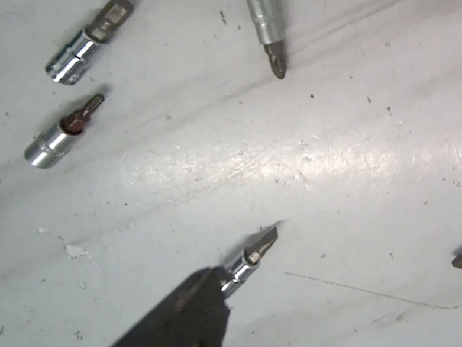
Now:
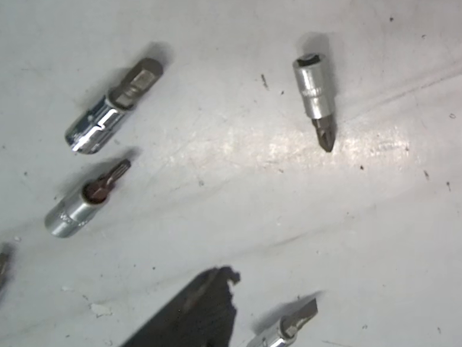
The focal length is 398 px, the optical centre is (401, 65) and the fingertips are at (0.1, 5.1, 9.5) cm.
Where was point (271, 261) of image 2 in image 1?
[235, 192]
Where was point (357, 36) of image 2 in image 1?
out of view
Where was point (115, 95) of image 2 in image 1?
[90, 28]
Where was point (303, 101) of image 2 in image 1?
[256, 30]
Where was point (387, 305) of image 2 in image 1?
[342, 232]
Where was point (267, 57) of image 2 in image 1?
out of view
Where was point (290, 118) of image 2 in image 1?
[246, 51]
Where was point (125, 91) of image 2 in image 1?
[99, 25]
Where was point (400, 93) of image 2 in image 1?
[341, 25]
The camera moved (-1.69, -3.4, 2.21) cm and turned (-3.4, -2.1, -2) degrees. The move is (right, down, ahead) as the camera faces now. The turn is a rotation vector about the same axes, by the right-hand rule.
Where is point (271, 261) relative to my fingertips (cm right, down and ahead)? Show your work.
Match in image 1: (235, 192)
Lens distortion: small
Corrected for the turn = (235, 192) rotated by (3.4, 2.1, 2) degrees = (251, 159)
Parallax in y = 159 - 261 = -102 px
Pixels from centre = 159 - 65 = 94 px
Depth = (focal length · move down - pixels from centre · move ahead) / parallax = (398 · (-3.4) - 94 · 2.21) / (-102) = (-1353.2 - 207.74) / (-102) = -1560.94 / (-102) = 15.3 cm
Right of the camera ≈ -5.0 cm
Down from the camera ≈ 7.0 cm
Offset = (right, down, depth) - fingertips = (-5.0, 7.0, 15.3) - (0.1, 5.1, 9.5) = (-5.1, 1.9, 5.8) cm
Between the fingers? no
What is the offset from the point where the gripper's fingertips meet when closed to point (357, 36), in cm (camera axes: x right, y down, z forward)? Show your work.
Match in image 1: out of view, so can't triangulate
Estimated depth ≈ 12.9 cm
Right of the camera = (x - centre x) · depth / focal length = (357 - 401) · 12.9 / 398 = -1.4 cm
Down from the camera = (y - centre y) · depth / focal length = (36 - 65) · 12.9 / 398 = -0.9 cm
Offset = (right, down, depth) - fingertips = (-1.4, -0.9, 12.9) - (0.1, 5.1, 9.5) = (-1.5, -6.0, 3.4) cm
Between the fingers? no
